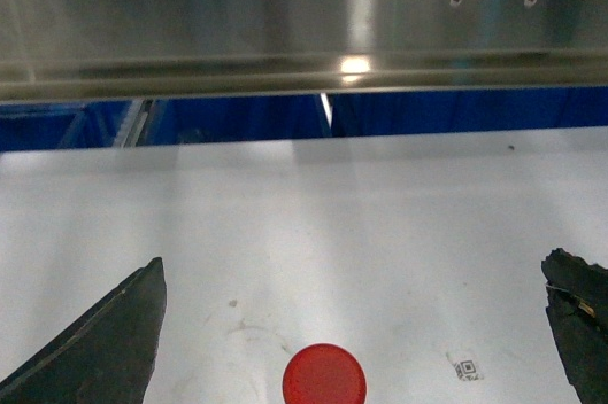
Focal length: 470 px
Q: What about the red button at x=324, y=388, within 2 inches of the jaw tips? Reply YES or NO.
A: NO.
